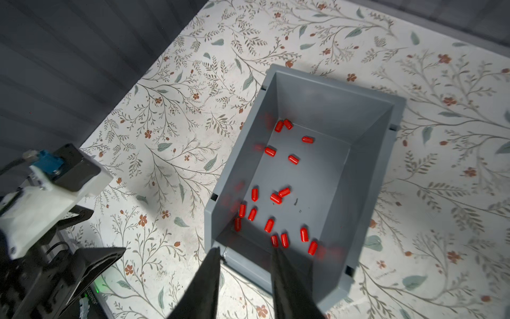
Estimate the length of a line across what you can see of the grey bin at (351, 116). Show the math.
True size: about 15.2 cm
Edge pixels: (225, 164), (373, 207)
Apparent size = sqrt((373 - 225)^2 + (207 - 164)^2) = 154 px
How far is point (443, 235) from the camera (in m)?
0.242
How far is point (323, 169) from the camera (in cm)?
29.2
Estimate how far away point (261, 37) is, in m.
0.394
